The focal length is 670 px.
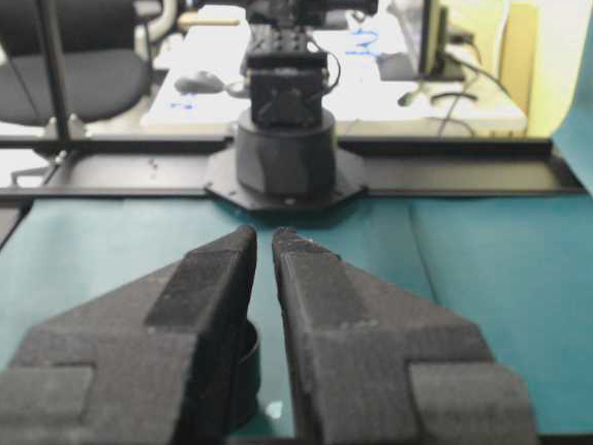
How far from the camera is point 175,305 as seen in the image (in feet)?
0.314

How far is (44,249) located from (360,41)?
1073 millimetres

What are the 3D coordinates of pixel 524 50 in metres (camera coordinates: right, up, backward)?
(0.596, 0.452, -1.765)

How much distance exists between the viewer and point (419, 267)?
0.661m

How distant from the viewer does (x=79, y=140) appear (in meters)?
0.876

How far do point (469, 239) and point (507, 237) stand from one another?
41 millimetres

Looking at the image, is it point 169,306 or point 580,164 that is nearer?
point 169,306

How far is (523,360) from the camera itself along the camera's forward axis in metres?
0.548

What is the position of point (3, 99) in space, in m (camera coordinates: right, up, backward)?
(-0.751, 0.315, -1.718)

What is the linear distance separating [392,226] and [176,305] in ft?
2.106

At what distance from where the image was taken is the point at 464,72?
4.559ft

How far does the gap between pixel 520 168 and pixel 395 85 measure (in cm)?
52.4

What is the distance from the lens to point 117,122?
1703mm

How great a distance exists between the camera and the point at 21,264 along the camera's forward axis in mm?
657

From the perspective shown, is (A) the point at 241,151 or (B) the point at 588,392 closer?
(B) the point at 588,392

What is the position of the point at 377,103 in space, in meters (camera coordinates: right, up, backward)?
(0.149, 0.218, -1.236)

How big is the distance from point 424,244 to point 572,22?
1.126 metres

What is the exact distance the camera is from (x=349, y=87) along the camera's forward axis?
130.9 centimetres

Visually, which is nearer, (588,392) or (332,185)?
(588,392)

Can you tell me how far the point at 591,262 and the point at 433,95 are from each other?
2.200 ft

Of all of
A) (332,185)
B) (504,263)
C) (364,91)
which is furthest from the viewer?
(364,91)

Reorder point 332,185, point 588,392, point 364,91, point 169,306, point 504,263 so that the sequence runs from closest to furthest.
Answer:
point 169,306, point 588,392, point 504,263, point 332,185, point 364,91

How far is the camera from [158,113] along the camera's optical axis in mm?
1239
